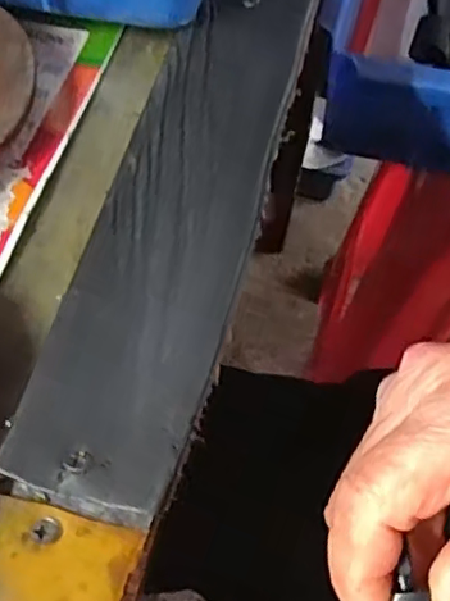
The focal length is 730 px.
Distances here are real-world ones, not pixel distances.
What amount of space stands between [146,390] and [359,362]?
0.450 meters

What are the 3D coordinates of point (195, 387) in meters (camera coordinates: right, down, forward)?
(-0.009, 0.026, 0.216)

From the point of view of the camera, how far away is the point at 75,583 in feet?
0.615

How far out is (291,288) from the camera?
1088 mm

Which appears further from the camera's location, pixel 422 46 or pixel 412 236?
pixel 412 236

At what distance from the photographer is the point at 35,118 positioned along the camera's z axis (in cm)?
28.5

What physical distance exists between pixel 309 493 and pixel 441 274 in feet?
0.586

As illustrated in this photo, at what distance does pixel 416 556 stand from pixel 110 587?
83mm

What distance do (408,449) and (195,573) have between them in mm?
274

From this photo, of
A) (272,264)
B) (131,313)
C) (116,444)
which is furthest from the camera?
(272,264)

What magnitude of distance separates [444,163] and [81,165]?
262 millimetres

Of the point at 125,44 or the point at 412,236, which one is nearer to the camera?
the point at 125,44

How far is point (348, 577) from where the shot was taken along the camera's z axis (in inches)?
7.30

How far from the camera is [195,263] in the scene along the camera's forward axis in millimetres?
245

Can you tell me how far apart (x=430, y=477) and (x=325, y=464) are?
275mm

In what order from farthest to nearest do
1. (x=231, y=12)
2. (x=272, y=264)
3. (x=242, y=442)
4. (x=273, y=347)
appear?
(x=272, y=264) → (x=273, y=347) → (x=242, y=442) → (x=231, y=12)

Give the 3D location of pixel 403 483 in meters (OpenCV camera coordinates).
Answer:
(0.043, 0.045, 0.180)

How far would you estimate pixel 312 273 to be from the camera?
1.081m

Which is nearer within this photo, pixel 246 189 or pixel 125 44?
pixel 246 189

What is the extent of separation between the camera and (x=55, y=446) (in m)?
0.201

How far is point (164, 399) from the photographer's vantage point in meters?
0.213

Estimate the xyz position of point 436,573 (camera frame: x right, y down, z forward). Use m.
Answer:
(0.055, 0.072, 0.191)

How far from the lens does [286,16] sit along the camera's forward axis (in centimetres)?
31.3
